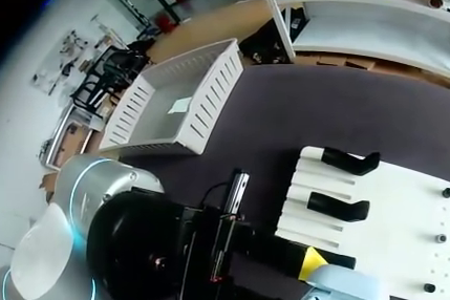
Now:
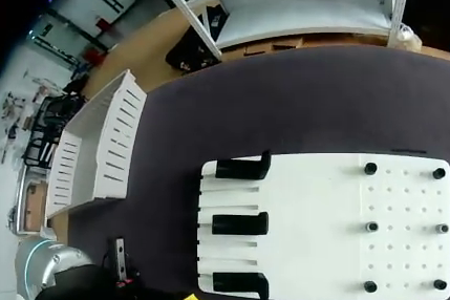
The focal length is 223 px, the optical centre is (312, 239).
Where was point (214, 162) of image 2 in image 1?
[317, 148]
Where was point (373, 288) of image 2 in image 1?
[431, 290]
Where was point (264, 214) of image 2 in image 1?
[365, 202]
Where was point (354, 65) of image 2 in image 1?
[442, 104]
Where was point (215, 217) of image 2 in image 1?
[313, 194]
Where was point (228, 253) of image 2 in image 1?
[310, 230]
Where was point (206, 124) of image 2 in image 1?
[308, 112]
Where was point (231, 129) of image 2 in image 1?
[333, 125]
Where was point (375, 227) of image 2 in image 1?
[443, 239]
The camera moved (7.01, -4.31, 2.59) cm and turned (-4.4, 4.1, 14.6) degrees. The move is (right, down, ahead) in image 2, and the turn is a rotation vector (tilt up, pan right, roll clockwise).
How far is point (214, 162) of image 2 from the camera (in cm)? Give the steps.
In image 1: (317, 148)
Lens distortion: too large to triangulate
Estimated depth ~ 24.1 cm
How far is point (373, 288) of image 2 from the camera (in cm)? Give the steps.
In image 1: (431, 290)
Lens distortion: too large to triangulate
Estimated depth ~ 21.3 cm
